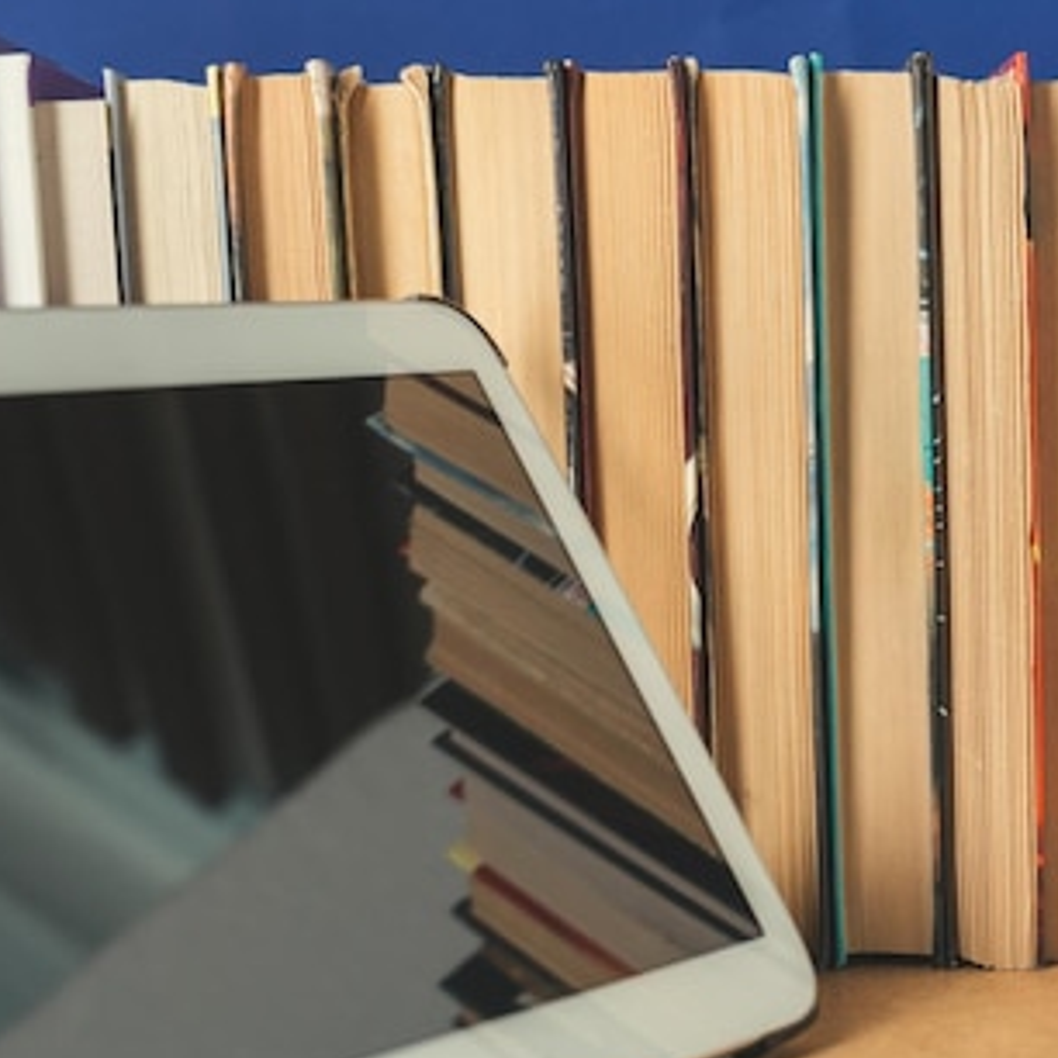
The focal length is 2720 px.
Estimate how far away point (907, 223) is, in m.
0.611
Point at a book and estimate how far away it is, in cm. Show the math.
Position in the image: (987, 513)
Edge pixels: (980, 77), (994, 962)
Size in the image = sqrt((994 - 980)^2 + (962 - 77)^2) = 885 px
True size ≈ 20.0 cm
Distance from the camera = focal length * true size / size in the image = 2720 * 20.0 / 885 = 61.5 cm
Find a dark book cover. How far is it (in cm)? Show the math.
Position in the image: (938, 475)
Edge pixels: (924, 53), (945, 966)
Size in the image = sqrt((945 - 924)^2 + (966 - 53)^2) = 913 px
True size ≈ 20.3 cm
Distance from the camera = focal length * true size / size in the image = 2720 * 20.3 / 913 = 60.5 cm
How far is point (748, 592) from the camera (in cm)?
61.8
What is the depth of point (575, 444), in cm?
61.4
